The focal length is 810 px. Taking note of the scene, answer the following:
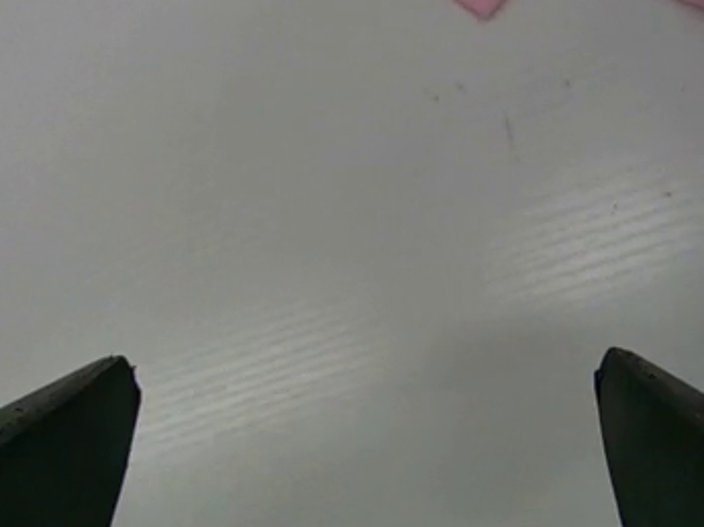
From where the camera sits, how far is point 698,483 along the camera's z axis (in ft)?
0.329

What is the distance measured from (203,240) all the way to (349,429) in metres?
0.093

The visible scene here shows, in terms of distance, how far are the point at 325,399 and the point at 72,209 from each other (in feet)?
0.427

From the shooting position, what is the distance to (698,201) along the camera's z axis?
11.05 inches

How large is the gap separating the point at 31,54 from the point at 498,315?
222 mm

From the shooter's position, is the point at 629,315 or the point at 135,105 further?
the point at 135,105

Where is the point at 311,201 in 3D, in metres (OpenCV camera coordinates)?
(-0.015, -0.024, 0.312)

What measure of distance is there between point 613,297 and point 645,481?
170 mm

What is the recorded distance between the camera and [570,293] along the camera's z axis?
28.7 centimetres

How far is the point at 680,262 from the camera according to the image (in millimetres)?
280

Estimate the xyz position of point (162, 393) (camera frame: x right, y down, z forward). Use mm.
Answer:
(-73, 50, 317)

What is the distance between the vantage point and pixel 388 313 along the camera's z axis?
0.301 meters

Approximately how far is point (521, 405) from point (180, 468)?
0.132m

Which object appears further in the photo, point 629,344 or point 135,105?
point 135,105

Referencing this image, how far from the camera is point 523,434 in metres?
0.286

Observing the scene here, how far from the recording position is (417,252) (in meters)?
0.301

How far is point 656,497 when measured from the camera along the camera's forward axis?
118mm

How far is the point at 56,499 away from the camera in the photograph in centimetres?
11.7

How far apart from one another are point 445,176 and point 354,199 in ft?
0.118

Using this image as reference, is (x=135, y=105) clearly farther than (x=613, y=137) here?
Yes

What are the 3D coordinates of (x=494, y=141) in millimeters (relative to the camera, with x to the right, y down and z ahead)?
(53, -45, 298)
